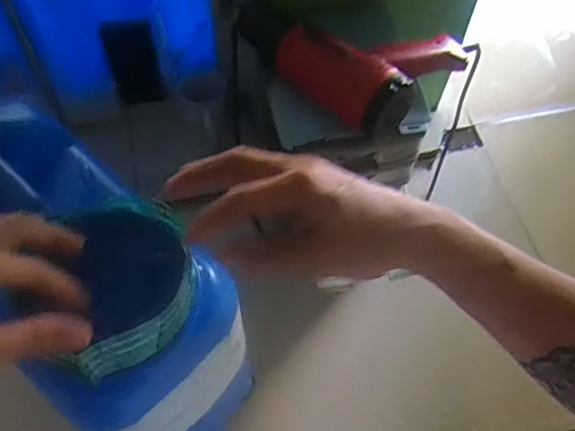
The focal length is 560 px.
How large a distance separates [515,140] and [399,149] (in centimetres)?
45.5

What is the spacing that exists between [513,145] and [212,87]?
554 mm

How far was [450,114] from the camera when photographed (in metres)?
0.987

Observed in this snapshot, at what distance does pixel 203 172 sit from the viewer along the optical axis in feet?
1.268

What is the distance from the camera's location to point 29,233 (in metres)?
0.354

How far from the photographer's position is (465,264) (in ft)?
1.157

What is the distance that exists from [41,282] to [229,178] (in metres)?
0.133

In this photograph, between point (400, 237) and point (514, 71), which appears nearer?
point (400, 237)

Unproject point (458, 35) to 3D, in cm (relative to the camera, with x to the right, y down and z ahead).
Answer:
(25.5, -26.9, 83.2)

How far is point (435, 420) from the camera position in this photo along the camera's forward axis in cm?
76.5

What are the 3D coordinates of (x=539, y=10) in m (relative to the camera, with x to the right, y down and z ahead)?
(0.640, -0.519, 1.408)

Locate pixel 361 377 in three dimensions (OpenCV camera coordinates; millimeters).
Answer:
(101, 222, 762)

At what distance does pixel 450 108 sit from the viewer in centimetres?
98.4

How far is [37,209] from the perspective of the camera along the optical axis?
0.457 m

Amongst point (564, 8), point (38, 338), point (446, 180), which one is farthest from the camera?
point (564, 8)

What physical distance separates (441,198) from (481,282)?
0.580m

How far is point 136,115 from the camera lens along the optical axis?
1005 mm

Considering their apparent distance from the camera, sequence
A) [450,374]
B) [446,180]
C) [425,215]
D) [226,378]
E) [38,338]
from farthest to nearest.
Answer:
[446,180]
[450,374]
[226,378]
[425,215]
[38,338]

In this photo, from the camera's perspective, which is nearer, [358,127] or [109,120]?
[358,127]

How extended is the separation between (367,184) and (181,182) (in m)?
0.130

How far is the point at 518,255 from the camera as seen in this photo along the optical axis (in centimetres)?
34.5

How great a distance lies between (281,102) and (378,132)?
122mm

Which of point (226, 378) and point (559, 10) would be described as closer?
point (226, 378)
